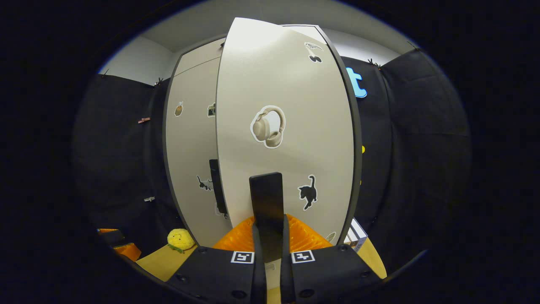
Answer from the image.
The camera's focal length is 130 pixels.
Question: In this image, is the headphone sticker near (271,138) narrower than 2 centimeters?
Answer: no

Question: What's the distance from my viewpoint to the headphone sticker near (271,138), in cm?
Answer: 12.9 centimeters

